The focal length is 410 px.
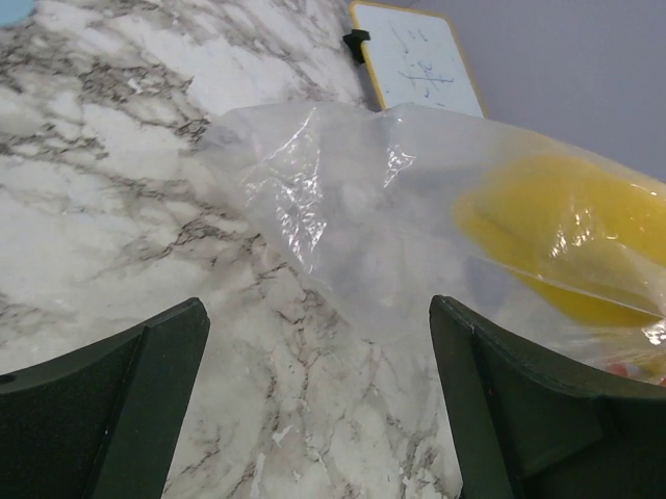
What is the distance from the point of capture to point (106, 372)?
0.083 m

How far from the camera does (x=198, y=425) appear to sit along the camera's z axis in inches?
7.78

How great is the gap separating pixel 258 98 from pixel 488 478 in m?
0.337

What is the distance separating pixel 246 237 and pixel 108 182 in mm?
95

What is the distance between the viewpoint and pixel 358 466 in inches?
11.61

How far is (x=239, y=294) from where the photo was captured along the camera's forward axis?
25.3cm

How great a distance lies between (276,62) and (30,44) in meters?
0.248

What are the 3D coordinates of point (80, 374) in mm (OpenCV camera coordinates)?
(-49, 23, 78)

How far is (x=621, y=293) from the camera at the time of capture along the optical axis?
169 mm

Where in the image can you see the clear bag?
[343,208]

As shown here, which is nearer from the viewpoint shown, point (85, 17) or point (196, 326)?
point (196, 326)

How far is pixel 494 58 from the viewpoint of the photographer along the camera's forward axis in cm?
76.1

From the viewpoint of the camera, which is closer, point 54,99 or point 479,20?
point 54,99

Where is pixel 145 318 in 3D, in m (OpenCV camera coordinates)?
(-0.091, 0.030, 0.193)

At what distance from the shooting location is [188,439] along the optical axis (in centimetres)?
19.1

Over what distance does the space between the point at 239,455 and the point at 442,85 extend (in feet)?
2.104

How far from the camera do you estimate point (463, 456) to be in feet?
0.368

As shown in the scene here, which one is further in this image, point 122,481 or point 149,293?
point 149,293
